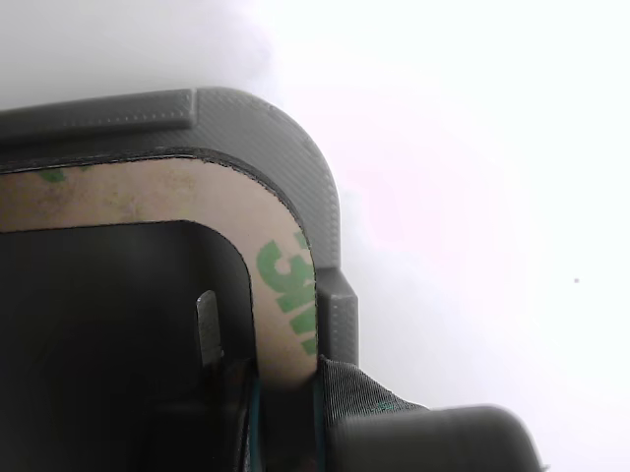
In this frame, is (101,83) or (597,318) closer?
(101,83)

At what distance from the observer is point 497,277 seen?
0.748ft

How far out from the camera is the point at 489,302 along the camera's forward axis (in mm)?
230

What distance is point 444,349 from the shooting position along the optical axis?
0.232 meters

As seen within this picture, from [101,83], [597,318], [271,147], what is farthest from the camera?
[597,318]

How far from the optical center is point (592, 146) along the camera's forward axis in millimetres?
221

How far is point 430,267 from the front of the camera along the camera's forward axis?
223 mm

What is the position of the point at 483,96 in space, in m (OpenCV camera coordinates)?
(0.051, -0.051, 0.211)

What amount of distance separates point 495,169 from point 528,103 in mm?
26

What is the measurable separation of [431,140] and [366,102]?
24mm

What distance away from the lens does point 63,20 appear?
18.5 cm

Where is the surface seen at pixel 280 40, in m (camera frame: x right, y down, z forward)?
(-0.014, -0.064, 0.198)

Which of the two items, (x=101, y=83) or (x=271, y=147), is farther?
(x=101, y=83)

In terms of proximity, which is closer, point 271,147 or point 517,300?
point 271,147

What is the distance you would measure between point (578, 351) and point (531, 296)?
34 mm

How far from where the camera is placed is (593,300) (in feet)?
0.775

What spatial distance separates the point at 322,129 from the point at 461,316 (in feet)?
0.262

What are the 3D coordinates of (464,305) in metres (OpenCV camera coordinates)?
(0.047, 0.018, 0.229)

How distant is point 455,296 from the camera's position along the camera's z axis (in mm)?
227

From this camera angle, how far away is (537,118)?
0.216 metres

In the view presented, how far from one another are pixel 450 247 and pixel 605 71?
0.285ft

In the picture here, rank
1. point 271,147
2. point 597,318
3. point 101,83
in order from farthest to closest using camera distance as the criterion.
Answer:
point 597,318
point 101,83
point 271,147

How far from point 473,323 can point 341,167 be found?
72 mm
